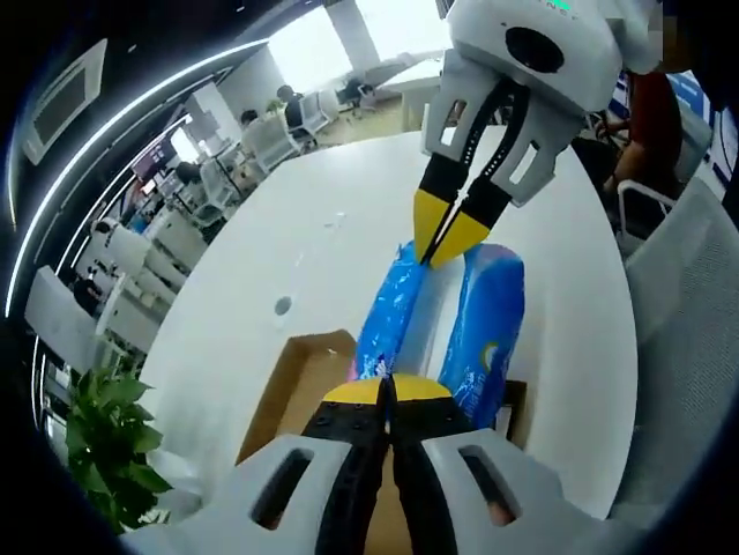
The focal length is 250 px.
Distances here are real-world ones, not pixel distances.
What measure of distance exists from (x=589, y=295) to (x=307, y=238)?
565mm

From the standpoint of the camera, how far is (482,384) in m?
0.10

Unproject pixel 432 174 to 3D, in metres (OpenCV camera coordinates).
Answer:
(0.028, -0.050, 0.123)

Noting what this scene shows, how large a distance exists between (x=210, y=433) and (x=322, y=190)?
685mm

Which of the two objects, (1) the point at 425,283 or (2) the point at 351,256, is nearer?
(1) the point at 425,283

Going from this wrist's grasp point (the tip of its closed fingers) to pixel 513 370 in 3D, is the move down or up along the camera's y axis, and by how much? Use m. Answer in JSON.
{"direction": "down", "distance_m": 0.075}

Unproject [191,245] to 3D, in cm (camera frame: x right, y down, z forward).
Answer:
(-225.6, -25.9, 227.2)

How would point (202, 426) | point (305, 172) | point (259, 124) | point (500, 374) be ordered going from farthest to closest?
point (259, 124), point (305, 172), point (202, 426), point (500, 374)

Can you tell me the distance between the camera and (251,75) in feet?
13.03

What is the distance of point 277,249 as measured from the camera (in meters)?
0.57

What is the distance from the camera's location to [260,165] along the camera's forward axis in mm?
2273

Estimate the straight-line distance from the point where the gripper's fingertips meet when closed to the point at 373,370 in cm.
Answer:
0.6

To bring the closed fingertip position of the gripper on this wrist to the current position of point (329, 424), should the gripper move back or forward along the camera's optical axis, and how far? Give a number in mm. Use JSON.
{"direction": "back", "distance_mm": 59}

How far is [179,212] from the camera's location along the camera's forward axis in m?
2.15

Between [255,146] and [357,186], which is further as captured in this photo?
[255,146]

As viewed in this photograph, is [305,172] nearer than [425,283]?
No

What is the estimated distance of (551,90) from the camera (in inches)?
2.69

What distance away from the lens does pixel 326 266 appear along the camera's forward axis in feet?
1.53

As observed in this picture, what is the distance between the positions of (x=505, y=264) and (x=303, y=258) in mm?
444

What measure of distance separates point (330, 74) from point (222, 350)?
5488 mm

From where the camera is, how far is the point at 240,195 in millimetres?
3101

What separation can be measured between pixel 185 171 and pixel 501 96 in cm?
309.1

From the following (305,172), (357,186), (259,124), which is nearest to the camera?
(357,186)

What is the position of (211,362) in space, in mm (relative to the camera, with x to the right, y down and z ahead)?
(-367, 207, 411)

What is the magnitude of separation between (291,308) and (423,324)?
35.2 cm

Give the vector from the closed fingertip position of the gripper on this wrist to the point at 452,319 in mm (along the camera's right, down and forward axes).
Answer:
(45, -20, 13)

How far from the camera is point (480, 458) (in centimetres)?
4.6
